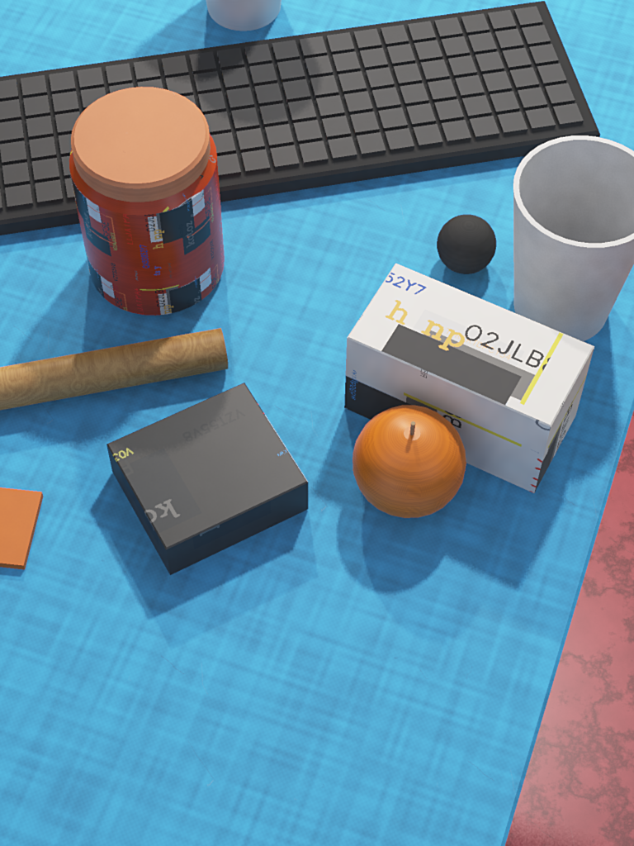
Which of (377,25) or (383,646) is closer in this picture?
(383,646)

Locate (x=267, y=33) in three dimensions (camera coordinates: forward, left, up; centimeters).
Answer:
(105.8, 3.4, 27.3)

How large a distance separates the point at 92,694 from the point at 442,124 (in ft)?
1.441

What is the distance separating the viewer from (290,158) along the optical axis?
97.1 cm

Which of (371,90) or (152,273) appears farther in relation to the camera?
(371,90)

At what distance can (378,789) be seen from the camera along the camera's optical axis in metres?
0.762

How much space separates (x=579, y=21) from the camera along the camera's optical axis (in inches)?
41.94

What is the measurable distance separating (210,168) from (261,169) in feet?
0.381

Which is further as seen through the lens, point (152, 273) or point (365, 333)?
point (152, 273)

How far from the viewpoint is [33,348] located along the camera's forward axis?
0.909 m

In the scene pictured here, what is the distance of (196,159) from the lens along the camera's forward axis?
0.835 meters

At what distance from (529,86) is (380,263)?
17.3cm

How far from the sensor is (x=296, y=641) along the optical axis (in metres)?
0.806

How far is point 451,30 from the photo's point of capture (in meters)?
1.036

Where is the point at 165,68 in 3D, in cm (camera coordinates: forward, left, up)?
(101.4, 10.2, 23.8)

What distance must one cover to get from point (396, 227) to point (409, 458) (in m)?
0.214

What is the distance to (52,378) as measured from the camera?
869mm

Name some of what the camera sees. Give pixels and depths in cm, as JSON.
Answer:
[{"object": "keyboard", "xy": [314, 106], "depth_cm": 100.0}, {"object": "ball", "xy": [466, 244], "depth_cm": 91.3}]
